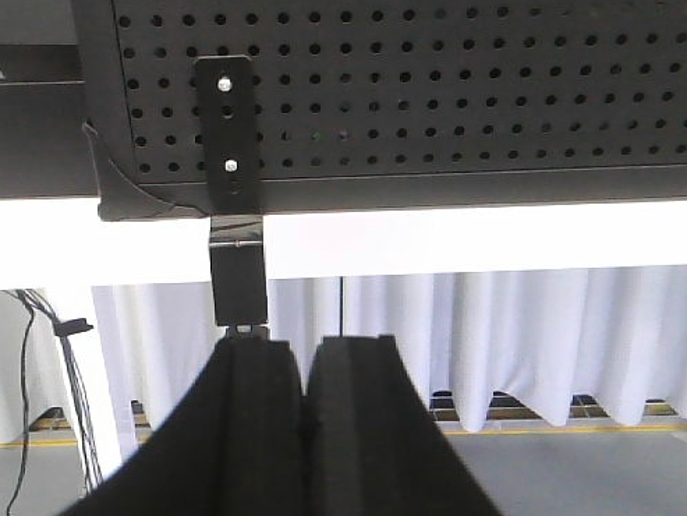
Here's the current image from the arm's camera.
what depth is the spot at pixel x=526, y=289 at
Roughly 4.4 feet.

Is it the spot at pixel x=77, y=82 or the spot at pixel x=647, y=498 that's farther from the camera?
That would be the spot at pixel x=647, y=498.

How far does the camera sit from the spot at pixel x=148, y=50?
Its depth is about 1.1 feet.

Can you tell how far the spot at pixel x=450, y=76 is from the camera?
Around 1.2 feet.

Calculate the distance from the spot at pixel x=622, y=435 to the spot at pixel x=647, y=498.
~0.5 feet

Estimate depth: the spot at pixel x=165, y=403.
Roughly 4.5 feet from the viewpoint.

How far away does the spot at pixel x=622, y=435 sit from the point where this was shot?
It's about 4.8 feet away.

